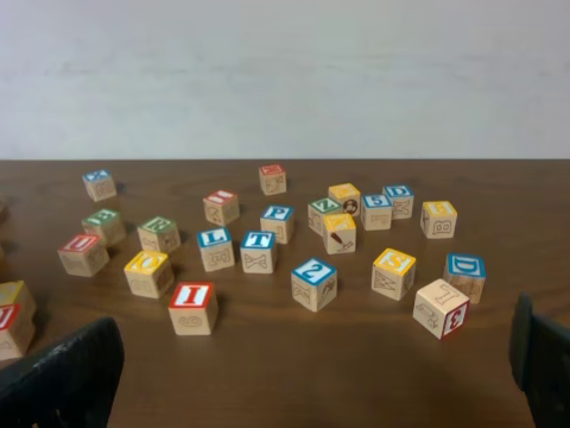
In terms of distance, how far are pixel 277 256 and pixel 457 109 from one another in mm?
368

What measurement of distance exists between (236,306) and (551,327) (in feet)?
0.967

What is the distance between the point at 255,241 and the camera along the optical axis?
380 millimetres

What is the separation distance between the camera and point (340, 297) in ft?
1.147

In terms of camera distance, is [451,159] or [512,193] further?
[451,159]

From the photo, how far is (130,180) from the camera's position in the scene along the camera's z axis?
59.3cm

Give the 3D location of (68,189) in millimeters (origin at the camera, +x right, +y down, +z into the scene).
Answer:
(-310, -35, 575)

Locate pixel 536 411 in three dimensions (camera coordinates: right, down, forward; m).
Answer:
(0.057, 0.045, 0.083)

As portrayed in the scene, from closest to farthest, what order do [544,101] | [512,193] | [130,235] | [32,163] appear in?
[130,235] → [512,193] → [544,101] → [32,163]

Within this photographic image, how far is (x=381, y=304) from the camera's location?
1.111ft

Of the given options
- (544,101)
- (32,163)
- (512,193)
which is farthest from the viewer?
(32,163)

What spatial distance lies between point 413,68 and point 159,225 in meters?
0.404

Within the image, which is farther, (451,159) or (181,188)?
(451,159)

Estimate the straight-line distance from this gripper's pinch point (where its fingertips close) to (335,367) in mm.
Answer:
211

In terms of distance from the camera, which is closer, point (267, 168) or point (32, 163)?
point (267, 168)

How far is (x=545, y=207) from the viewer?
46.3cm

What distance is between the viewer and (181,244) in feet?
1.440

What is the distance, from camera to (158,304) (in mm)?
358

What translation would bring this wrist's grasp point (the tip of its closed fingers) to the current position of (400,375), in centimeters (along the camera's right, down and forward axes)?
(7.9, 8.4, 18.3)

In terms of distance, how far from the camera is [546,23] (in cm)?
48.9

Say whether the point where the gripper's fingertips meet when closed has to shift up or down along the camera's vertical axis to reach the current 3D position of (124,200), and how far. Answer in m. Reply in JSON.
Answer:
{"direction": "up", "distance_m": 0.053}

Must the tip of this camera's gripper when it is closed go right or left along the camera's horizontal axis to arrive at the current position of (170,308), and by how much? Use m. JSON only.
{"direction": "left", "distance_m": 0.096}

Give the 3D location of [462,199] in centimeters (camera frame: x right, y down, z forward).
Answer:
(23.5, -2.0, 49.1)

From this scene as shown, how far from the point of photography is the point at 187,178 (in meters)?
0.587

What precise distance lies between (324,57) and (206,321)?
403mm

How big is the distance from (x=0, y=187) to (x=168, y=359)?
0.463 m

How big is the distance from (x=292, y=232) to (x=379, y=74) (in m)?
0.278
